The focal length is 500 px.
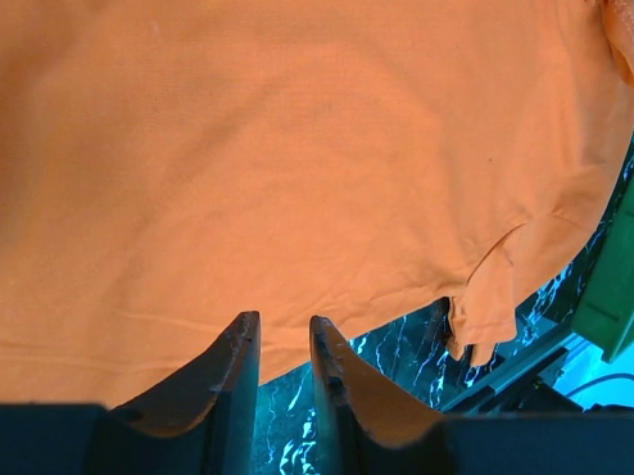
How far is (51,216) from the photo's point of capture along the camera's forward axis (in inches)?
6.71

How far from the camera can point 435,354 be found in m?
0.429

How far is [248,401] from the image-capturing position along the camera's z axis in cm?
11.8

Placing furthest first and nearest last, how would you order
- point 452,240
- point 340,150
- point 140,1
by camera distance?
point 452,240 → point 340,150 → point 140,1

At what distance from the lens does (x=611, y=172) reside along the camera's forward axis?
17.78 inches

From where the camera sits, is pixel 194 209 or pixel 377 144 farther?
pixel 377 144

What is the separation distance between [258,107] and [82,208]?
81 mm

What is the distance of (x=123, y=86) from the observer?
169mm

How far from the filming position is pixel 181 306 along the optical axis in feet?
0.731

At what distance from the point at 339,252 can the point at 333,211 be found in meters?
0.028

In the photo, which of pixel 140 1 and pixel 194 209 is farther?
pixel 194 209

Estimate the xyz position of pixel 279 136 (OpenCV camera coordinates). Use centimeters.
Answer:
(-1.7, -4.4, 22.1)

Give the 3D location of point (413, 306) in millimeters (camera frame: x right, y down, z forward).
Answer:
(68, 49, 356)

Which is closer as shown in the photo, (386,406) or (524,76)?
(386,406)

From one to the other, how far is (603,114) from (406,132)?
23.3cm

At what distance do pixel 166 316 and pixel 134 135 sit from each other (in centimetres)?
8.3

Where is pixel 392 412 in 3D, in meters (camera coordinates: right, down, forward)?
(0.011, 0.027, 0.076)

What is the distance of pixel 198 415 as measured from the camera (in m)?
0.071

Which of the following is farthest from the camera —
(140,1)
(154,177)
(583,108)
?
(583,108)

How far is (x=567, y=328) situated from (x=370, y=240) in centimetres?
47.3

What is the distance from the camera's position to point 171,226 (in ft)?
0.667

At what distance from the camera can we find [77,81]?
159mm

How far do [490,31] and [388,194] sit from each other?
0.107m
